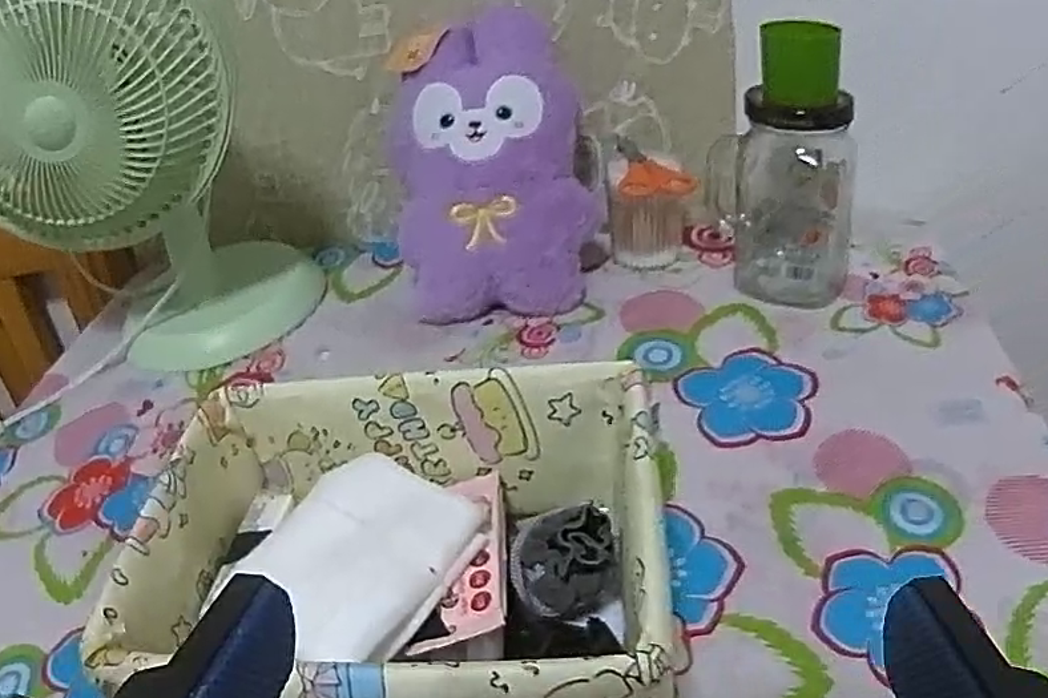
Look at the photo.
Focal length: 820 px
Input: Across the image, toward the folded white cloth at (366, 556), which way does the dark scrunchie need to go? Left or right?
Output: Left.
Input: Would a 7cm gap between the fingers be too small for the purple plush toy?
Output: Yes.
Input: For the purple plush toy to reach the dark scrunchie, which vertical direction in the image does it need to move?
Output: Down.
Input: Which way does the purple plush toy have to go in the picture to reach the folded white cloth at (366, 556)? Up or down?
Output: Down.
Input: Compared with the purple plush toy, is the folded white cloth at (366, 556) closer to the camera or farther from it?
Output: Closer.
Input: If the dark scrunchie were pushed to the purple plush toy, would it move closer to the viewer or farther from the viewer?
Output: Farther.
